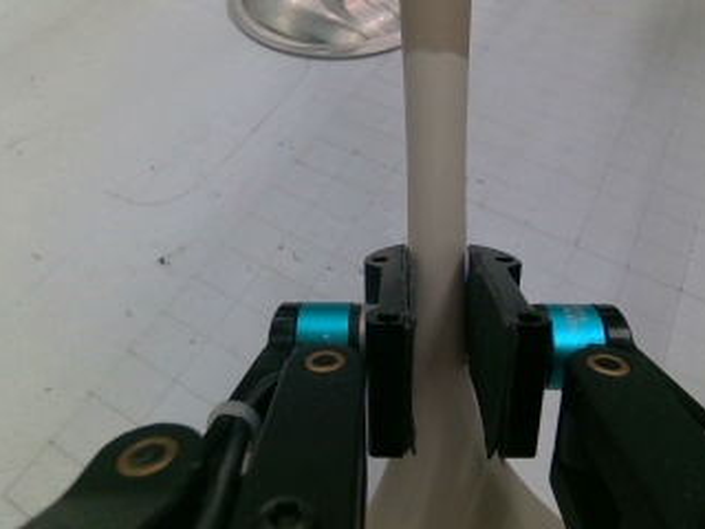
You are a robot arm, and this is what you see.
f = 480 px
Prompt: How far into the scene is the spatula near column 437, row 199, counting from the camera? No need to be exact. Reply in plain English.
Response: The camera is 0.09 m from the spatula near column 437, row 199.

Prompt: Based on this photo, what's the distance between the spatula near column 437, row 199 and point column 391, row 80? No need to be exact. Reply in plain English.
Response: I'd say 0.21 m.

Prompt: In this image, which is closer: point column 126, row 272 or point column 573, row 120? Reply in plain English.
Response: Point column 126, row 272 is closest.

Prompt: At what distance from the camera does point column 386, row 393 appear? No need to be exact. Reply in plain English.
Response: Somewhere near 0.08 m.

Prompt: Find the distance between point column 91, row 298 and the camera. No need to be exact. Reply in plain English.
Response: 0.21 m.

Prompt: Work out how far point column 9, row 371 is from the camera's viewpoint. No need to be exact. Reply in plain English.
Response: The camera is 0.20 m from point column 9, row 371.

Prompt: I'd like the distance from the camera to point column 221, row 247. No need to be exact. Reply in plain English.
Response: Roughly 0.22 m.

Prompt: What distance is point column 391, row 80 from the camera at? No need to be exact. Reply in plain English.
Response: It's 0.28 m away.

